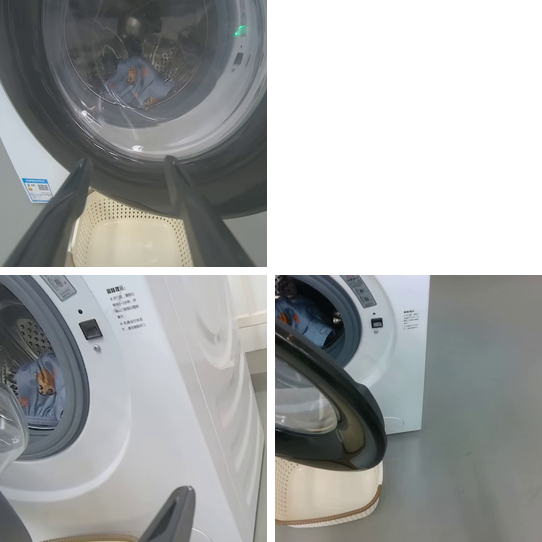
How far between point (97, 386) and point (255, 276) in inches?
32.63

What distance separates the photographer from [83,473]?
0.57 metres

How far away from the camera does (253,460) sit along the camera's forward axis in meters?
0.67

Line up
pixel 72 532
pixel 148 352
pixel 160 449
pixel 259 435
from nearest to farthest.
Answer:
pixel 148 352, pixel 160 449, pixel 72 532, pixel 259 435

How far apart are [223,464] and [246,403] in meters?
0.24

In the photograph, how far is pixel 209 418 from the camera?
46.7 cm

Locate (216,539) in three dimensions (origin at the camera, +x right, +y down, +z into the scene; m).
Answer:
(0.131, 0.218, 0.531)

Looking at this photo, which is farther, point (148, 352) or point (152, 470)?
point (152, 470)

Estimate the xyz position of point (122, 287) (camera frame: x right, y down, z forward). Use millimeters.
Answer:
(-8, -125, 382)

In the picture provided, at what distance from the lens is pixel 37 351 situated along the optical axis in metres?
0.64

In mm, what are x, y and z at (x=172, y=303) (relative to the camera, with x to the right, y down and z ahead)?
(46, -124, 413)

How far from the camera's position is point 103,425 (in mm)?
511

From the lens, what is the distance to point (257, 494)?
66.4cm

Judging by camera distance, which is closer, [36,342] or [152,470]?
[152,470]

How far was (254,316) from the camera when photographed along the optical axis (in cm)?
108.3

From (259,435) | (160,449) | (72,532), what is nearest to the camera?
(160,449)

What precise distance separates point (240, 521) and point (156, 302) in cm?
36.6

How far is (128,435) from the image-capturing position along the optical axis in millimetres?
481

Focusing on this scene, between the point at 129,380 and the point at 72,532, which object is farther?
the point at 72,532

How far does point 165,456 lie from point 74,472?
0.17m

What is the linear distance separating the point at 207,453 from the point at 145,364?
0.14 m

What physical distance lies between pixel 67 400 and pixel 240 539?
33.7 cm

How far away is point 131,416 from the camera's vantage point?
0.46 meters
